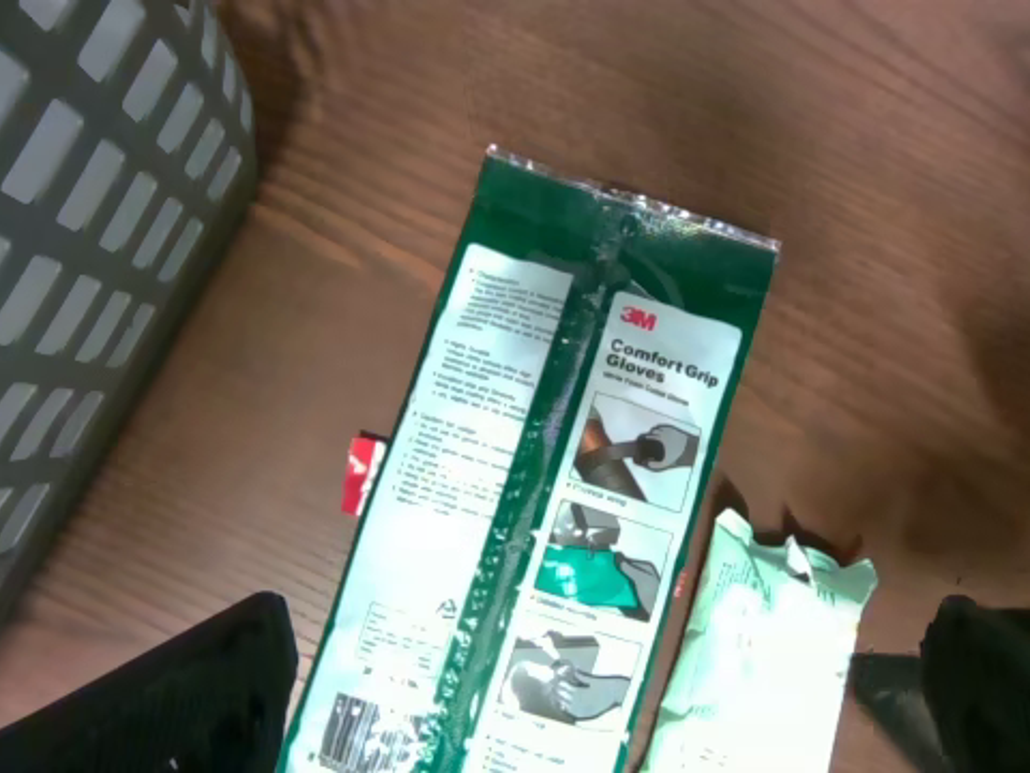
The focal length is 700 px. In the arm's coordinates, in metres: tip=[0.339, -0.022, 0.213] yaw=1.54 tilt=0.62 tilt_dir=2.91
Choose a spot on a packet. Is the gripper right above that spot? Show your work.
Packet: at (537, 494)
Going straight down, the gripper lands at: (530, 540)
Error right in the image ≈ 0.002 m
Error up in the image ≈ 0.019 m
Image right, in the arm's axes = (cos(yaw), sin(yaw)) = (cos(1.54), sin(1.54)) = (0.031, 1.000)
Image up, in the arm's axes = (-sin(yaw), cos(yaw)) = (-1.000, 0.031)
Move = error right × image right + error up × image up = 0.002 × (0.031, 1.000) + 0.019 × (-1.000, 0.031) = (-0.019, 0.003) m
Target = tip + move = (0.339, -0.022) + (-0.019, 0.003) = (0.320, -0.019) m
Length of the move = √((-0.019)² + 0.003²) = 0.019 m
Lined up (within 0.02 m)? 0.019 < 0.02, so yes
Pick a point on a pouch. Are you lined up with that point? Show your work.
Pouch: at (760, 653)
Going straight down, the gripper lands at: (530, 540)
Error right in the image ≈ 0.098 m
Error up in the image ≈ -0.047 m
Image right, in the arm's axes = (cos(yaw), sin(yaw)) = (cos(1.54), sin(1.54)) = (0.031, 1.000)
Image up, in the arm's axes = (-sin(yaw), cos(yaw)) = (-1.000, 0.031)
Move = error right × image right + error up × image up = 0.098 × (0.031, 1.000) + (-0.047) × (-1.000, 0.031) = (0.050, 0.097) m
Target = tip + move = (0.339, -0.022) + (0.050, 0.097) = (0.389, 0.075) m
Length of the move = √(0.050² + 0.097²) = 0.109 m
Lined up (within 0.02 m)? 0.109 ≥ 0.02, so no
